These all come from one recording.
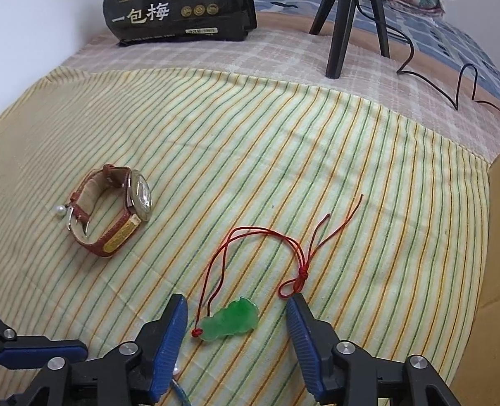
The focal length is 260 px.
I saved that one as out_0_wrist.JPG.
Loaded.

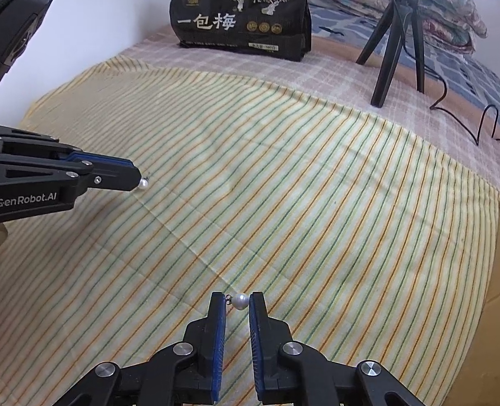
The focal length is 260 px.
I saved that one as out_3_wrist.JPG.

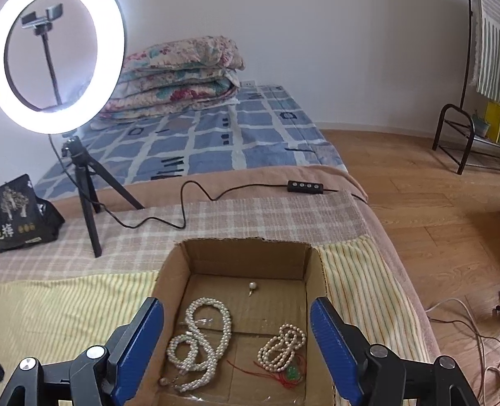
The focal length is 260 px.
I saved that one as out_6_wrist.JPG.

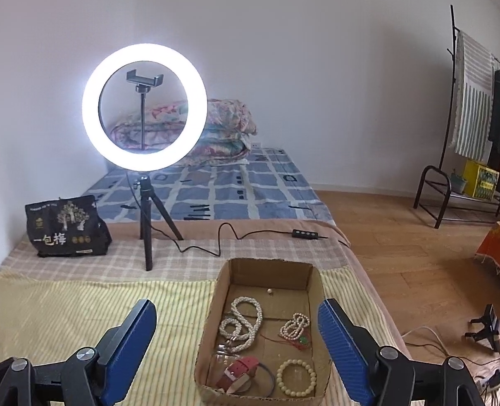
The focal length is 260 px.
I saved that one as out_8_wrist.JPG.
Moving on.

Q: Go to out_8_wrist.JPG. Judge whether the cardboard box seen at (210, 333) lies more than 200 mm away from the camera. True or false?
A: true
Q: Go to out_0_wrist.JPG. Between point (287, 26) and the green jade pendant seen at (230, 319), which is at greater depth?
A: point (287, 26)
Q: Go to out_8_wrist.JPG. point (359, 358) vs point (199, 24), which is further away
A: point (199, 24)
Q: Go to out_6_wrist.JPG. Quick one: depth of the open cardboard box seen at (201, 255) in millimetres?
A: 304
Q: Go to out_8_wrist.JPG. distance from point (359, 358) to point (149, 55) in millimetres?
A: 485
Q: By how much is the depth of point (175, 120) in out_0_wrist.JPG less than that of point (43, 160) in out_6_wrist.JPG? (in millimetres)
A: 540
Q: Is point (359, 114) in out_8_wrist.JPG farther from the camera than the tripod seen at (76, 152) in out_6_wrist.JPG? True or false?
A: true
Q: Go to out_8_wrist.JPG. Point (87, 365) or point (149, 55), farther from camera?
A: point (149, 55)
